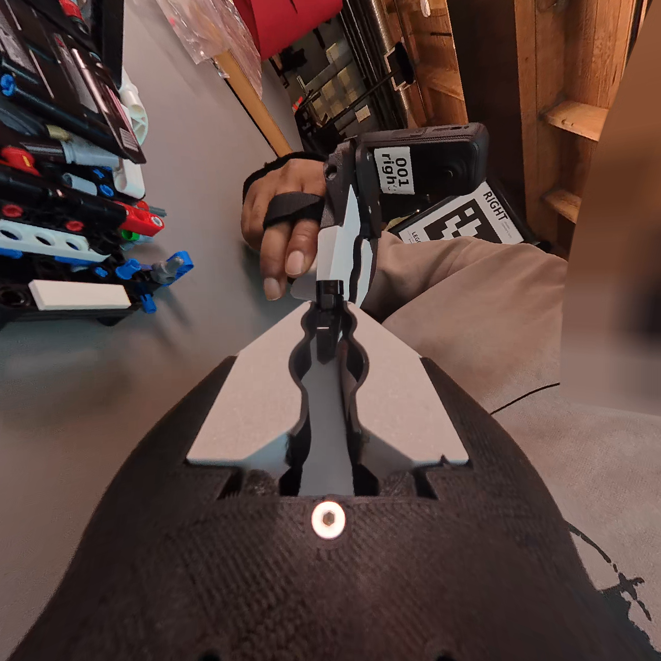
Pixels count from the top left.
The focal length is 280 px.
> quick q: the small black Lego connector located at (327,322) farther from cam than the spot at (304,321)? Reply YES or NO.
YES
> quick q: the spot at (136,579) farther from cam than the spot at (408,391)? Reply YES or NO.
NO
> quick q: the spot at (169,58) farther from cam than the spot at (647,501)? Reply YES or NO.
YES
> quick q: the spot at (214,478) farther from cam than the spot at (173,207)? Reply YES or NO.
NO
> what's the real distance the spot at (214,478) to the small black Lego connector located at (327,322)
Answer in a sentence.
The estimated distance from the small black Lego connector located at (327,322) to the spot at (214,478) is 10.1 cm.
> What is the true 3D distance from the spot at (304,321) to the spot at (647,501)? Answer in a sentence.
The spot at (304,321) and the spot at (647,501) sit about 26.4 cm from each other.
